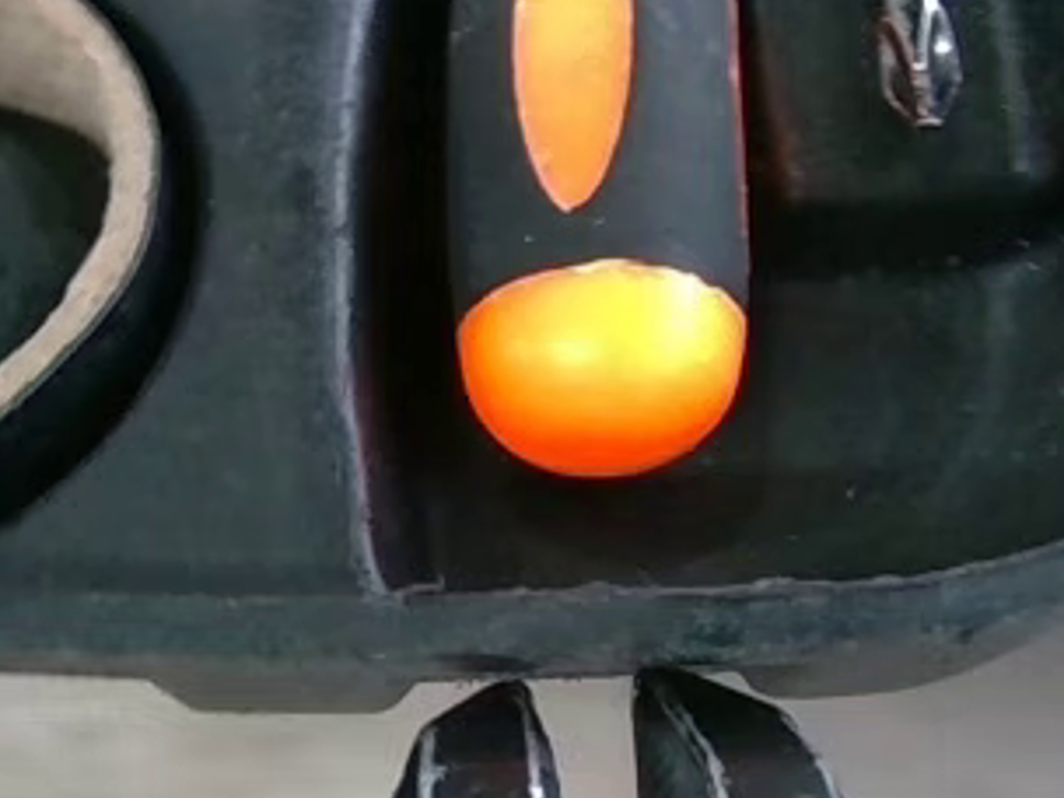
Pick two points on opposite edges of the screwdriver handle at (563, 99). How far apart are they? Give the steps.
Real span ≈ 2.5 cm
Opposite edges: (453, 104), (736, 93)
Span in pixels = √((736 − 453)² + (104 − 93)²) = 283 px
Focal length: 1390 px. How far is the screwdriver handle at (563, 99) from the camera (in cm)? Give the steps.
Distance from the camera = focal length × real span / span in pixels = 1390 × 2.5 / 283 = 12.3 cm
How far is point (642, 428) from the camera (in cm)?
11.5
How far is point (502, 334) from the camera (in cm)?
11.6
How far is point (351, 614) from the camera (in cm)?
10.1
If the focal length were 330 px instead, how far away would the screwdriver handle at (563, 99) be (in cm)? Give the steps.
Distance from the camera = focal length × real span / span in pixels = 330 × 2.5 / 283 = 2.9 cm
